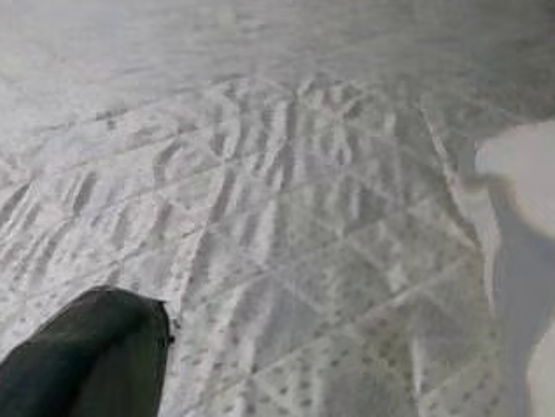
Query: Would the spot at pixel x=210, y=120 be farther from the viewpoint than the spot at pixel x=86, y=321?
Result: yes
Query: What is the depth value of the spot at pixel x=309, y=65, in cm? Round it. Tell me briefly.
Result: 109 centimeters.
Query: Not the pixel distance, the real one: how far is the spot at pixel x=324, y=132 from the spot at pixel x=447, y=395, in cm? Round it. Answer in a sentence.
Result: That's roughly 44 centimeters.
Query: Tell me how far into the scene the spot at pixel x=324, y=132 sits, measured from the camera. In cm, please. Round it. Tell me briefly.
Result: 93 centimeters or so.
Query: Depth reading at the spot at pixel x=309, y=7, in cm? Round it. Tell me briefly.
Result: Approximately 129 centimeters.
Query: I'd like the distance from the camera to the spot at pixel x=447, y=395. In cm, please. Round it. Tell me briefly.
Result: Close to 57 centimeters.
